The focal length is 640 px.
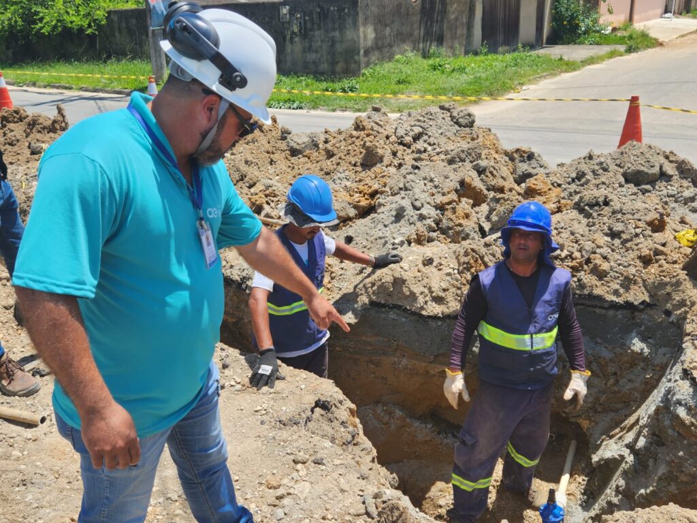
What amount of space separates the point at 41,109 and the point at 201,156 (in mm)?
13619

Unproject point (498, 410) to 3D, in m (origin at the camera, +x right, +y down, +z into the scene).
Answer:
(0.91, 0.90, 3.86)

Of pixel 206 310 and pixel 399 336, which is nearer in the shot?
pixel 206 310

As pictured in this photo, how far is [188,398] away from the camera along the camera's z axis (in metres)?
2.33

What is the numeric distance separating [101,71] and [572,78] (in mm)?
13600

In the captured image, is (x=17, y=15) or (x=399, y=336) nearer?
(x=399, y=336)

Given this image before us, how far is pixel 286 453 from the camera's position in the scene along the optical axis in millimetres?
3551

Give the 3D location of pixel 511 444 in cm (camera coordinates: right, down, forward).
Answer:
(108, 121, 423)

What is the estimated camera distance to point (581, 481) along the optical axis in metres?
4.51

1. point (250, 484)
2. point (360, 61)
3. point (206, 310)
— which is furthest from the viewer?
point (360, 61)

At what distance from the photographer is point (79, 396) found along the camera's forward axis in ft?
5.70

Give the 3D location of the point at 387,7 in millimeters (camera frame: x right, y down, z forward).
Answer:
(984, -6391, 15984)

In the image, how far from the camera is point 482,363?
12.9 ft

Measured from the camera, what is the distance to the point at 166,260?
202 centimetres

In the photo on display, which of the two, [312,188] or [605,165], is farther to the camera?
[605,165]

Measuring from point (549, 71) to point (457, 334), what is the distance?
1402cm

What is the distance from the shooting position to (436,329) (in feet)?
15.0

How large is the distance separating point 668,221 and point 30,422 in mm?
4494

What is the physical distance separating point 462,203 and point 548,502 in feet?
7.90

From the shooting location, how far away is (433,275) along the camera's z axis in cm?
453

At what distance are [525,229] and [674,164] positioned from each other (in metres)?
2.46

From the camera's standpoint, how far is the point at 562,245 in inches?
179

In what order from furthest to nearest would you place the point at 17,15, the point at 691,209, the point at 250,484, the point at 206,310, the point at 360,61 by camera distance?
1. the point at 17,15
2. the point at 360,61
3. the point at 691,209
4. the point at 250,484
5. the point at 206,310
